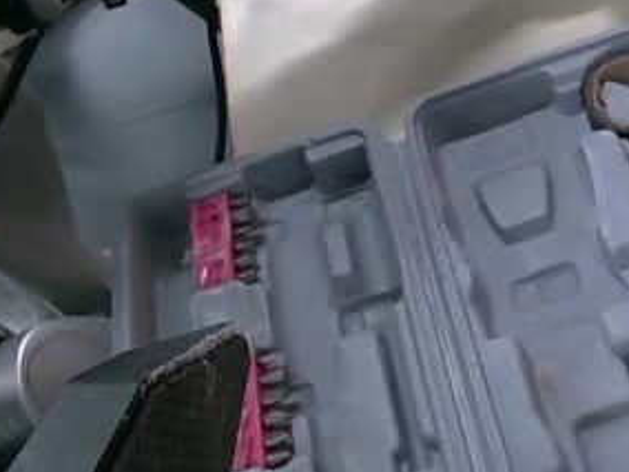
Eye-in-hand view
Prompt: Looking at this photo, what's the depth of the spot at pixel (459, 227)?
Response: About 33.3 centimeters.

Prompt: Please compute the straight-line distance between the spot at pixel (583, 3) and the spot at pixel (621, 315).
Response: About 17.0 centimeters.

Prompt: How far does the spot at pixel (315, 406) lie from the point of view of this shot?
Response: About 31.0 centimeters.

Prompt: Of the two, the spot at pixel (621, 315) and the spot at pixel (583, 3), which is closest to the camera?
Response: The spot at pixel (621, 315).

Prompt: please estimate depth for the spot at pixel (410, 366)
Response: About 29.8 centimeters.

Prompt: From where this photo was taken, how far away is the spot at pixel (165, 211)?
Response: About 38.3 centimeters.

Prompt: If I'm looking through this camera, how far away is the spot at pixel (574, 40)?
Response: About 34.1 centimeters.

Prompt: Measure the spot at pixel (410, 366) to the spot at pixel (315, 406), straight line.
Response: About 3.8 centimeters.

